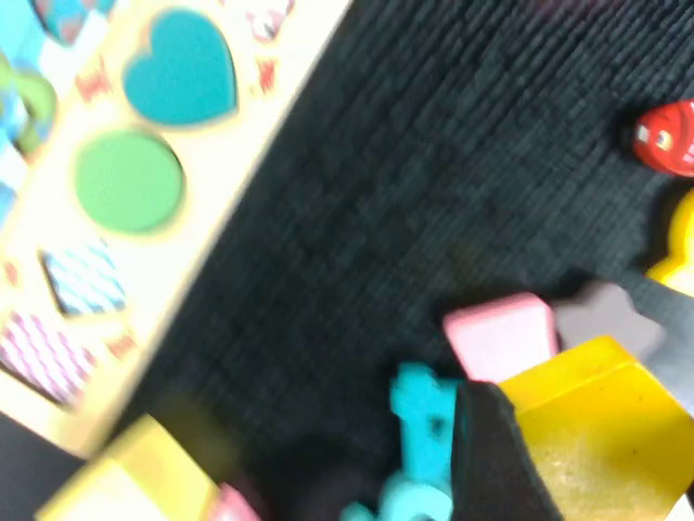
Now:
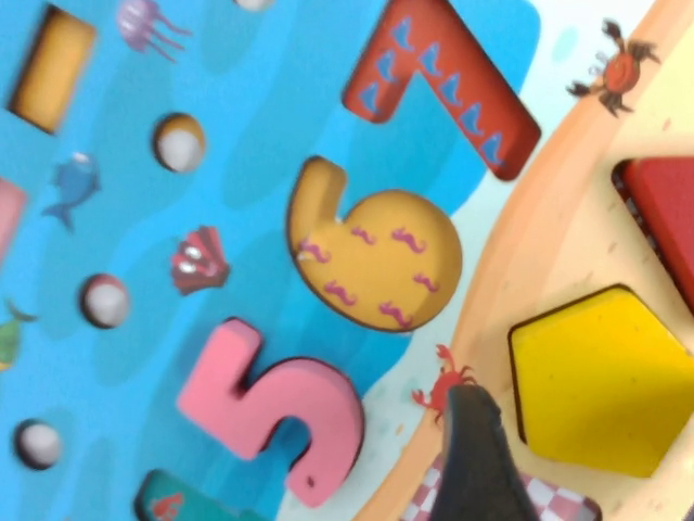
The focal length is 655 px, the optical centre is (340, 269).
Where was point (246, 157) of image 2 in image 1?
out of view
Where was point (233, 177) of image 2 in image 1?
out of view
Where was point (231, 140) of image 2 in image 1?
out of view
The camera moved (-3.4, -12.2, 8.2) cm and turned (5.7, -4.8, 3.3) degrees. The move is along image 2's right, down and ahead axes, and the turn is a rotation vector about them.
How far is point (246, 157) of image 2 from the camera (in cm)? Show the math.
In image 1: out of view, so can't triangulate
Depth ≈ 12.4 cm
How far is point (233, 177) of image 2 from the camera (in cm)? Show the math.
In image 1: out of view, so can't triangulate
Depth ≈ 12.4 cm
